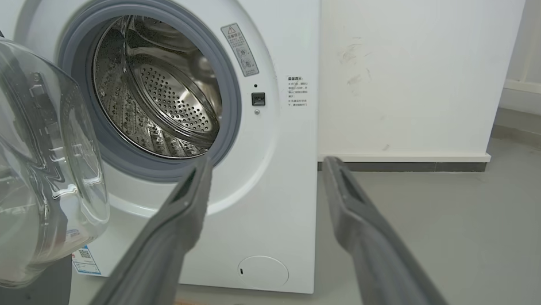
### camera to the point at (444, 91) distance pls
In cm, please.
97.9 centimetres

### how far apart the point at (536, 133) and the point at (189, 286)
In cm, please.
152.9 centimetres

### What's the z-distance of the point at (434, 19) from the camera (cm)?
88.3 centimetres

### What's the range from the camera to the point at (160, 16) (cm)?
42.1 centimetres

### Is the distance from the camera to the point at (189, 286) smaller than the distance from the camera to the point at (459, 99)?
yes

